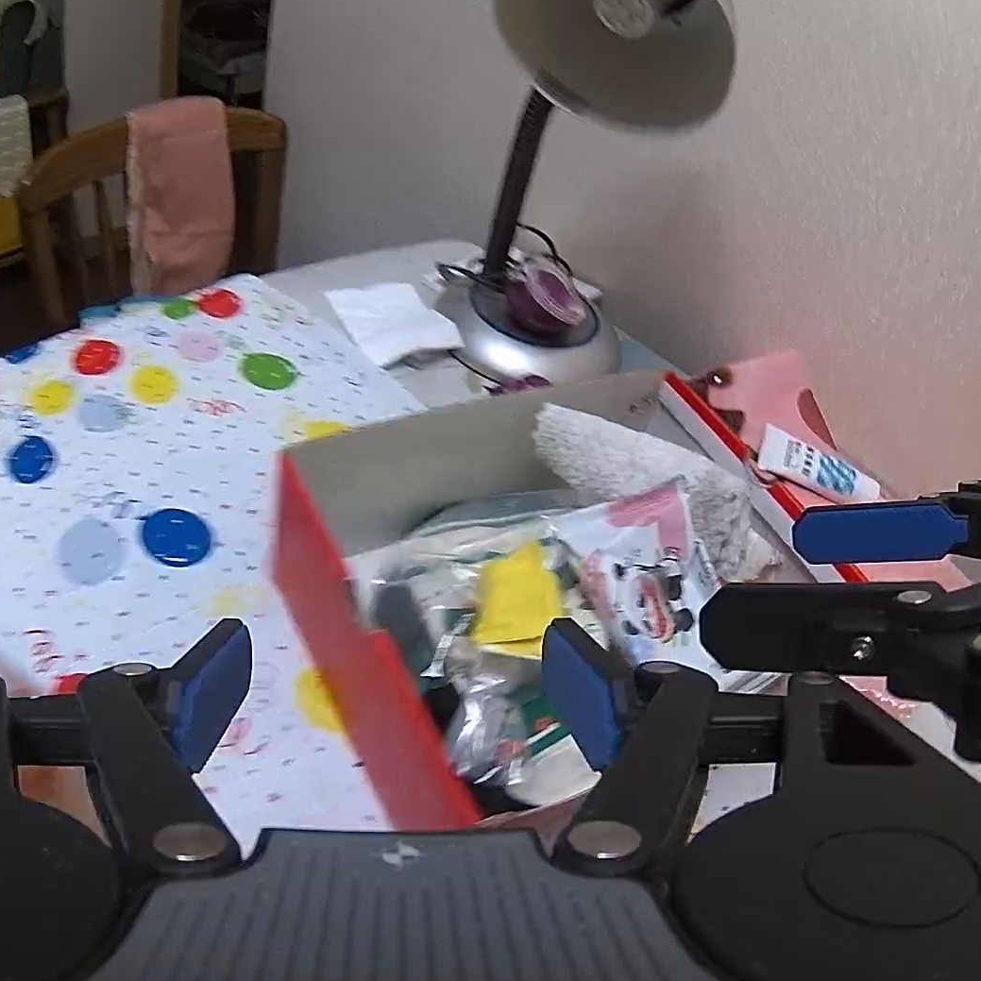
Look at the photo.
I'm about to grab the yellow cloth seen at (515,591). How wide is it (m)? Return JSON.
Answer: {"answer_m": 0.044}
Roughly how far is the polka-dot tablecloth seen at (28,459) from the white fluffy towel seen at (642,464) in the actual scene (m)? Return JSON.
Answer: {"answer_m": 0.411}
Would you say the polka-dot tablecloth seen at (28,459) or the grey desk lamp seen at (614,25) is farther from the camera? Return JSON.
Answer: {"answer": "polka-dot tablecloth"}
